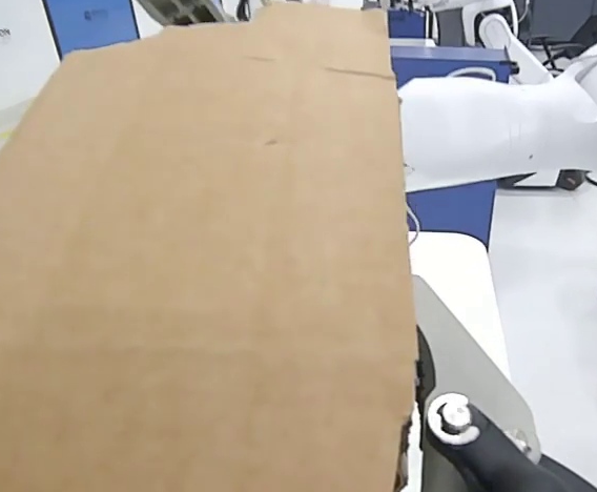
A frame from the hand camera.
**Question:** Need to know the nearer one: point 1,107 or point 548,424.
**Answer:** That's point 548,424.

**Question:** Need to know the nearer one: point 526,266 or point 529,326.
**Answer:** That's point 529,326.

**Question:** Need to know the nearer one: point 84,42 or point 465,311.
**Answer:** That's point 465,311.

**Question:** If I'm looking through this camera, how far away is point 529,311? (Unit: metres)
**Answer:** About 1.6 m.

